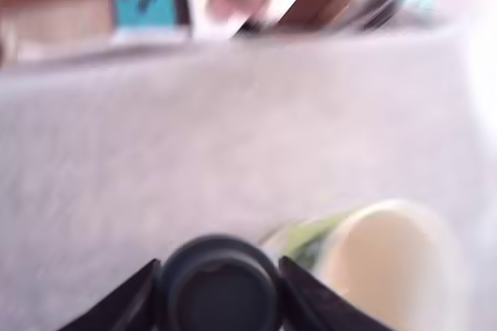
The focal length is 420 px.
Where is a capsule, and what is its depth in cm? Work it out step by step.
Pixel: (220, 302)
Edge pixels: (155, 302), (279, 302)
Apparent size = 279 - 155 = 124 px
Physical size ~ 3.3 cm
Depth = focal length * physical size / apparent size = 420 * 3.3 / 124 = 11.2 cm
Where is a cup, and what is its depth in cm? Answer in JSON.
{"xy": [378, 267], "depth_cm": 24.4}
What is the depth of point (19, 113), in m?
0.191
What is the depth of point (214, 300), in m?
0.110
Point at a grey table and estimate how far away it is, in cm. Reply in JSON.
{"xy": [132, 154], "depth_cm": 20.8}
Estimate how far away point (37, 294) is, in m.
0.193
